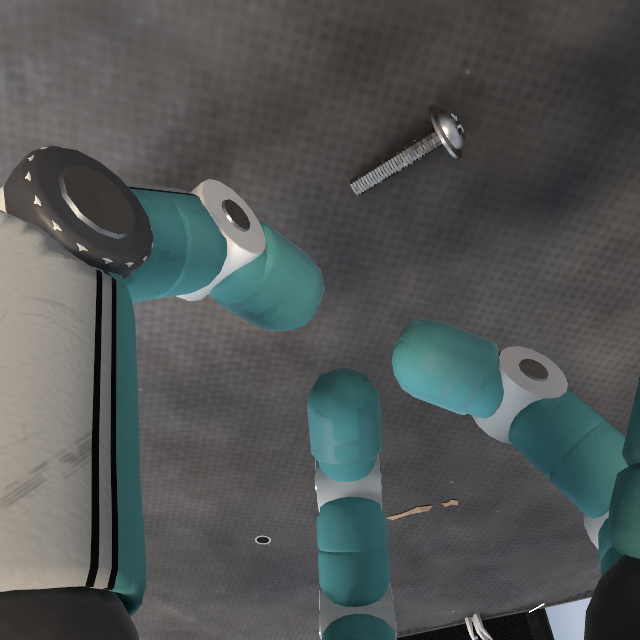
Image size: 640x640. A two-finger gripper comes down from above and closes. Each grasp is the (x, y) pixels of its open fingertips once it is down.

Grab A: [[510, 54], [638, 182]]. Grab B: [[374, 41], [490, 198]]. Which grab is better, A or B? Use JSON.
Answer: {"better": "B", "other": "misses"}

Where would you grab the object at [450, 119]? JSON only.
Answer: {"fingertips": [[312, 232], [512, 63]]}

